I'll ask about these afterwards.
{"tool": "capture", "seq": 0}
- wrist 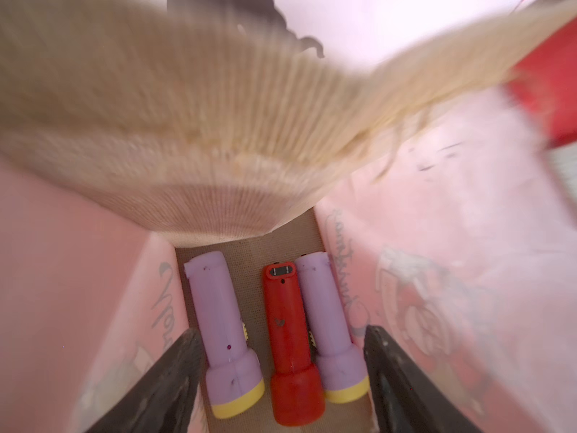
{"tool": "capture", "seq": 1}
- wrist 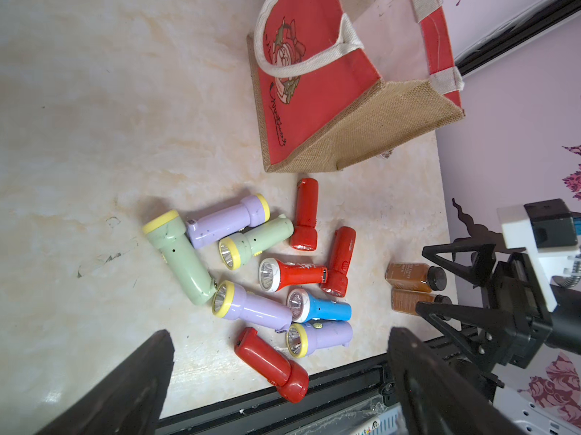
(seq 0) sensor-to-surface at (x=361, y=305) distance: 241 mm
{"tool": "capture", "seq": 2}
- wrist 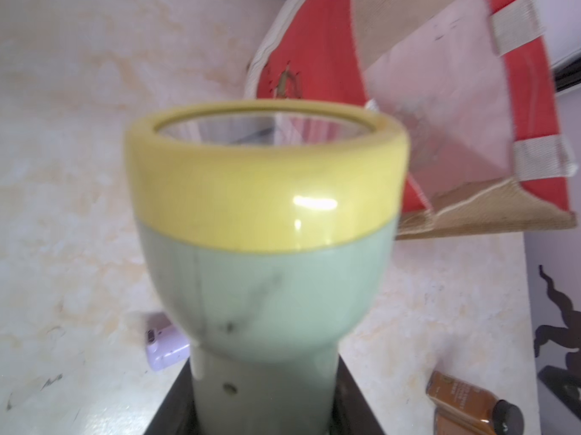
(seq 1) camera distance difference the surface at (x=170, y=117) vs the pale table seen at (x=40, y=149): 85 mm
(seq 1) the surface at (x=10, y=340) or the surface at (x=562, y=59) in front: the surface at (x=10, y=340)
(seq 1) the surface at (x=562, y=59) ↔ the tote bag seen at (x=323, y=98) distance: 773 mm
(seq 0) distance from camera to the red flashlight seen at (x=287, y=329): 219 mm
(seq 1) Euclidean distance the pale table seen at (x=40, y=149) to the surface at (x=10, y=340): 195 mm
